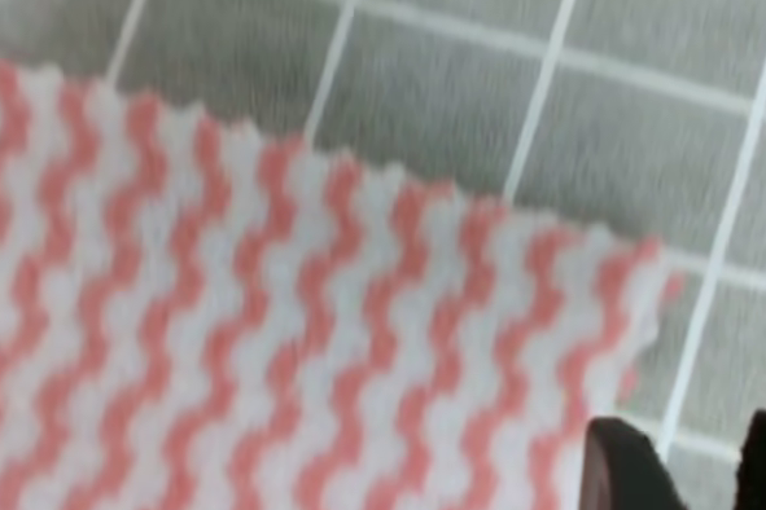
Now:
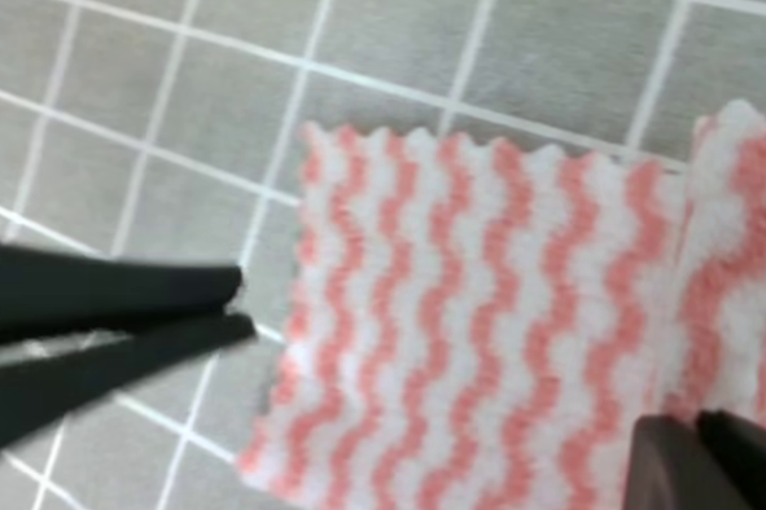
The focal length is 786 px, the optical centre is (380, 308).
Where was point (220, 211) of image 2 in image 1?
out of view
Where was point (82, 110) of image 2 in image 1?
out of view
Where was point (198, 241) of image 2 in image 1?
out of view
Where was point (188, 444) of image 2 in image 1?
out of view
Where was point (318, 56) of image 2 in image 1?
out of view
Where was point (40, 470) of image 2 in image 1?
out of view
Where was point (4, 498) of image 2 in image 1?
out of view
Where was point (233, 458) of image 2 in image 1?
out of view
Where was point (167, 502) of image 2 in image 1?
out of view
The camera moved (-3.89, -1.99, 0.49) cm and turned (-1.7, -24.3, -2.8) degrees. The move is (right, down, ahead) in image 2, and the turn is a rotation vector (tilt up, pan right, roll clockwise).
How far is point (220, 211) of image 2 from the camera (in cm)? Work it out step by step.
In image 1: out of view, so can't triangulate
Depth by eye ≈ 23.3 cm
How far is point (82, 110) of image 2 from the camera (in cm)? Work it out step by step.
In image 1: out of view, so can't triangulate
Depth by eye ≈ 25.9 cm
